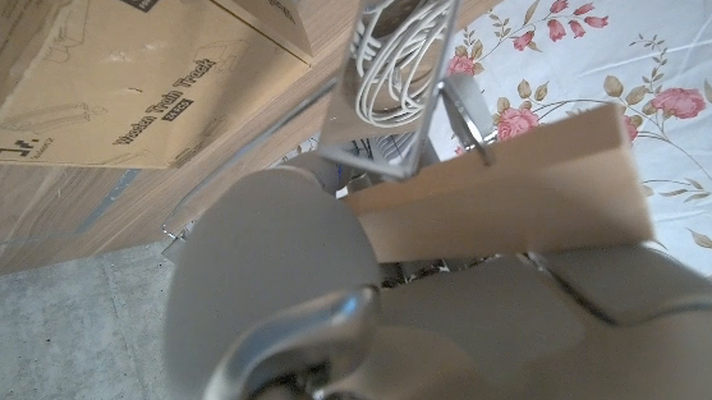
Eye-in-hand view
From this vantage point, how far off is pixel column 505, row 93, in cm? approximately 41.2 cm
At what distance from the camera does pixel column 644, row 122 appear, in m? approximately 0.336 m
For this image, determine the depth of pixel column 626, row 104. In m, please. approximately 0.343 m
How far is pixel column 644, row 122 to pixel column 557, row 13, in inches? approximately 6.6 in
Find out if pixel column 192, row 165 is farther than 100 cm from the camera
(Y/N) N
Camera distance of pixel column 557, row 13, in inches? approximately 14.6 in
